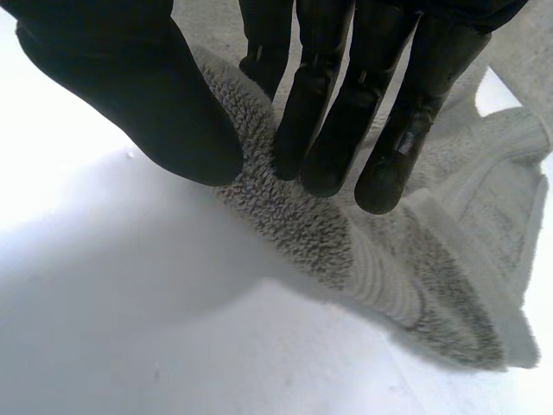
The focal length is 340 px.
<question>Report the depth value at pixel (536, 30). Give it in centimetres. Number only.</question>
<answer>50.9</answer>
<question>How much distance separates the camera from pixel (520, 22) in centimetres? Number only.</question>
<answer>52.0</answer>
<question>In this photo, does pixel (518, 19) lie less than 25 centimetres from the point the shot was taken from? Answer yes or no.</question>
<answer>No.</answer>
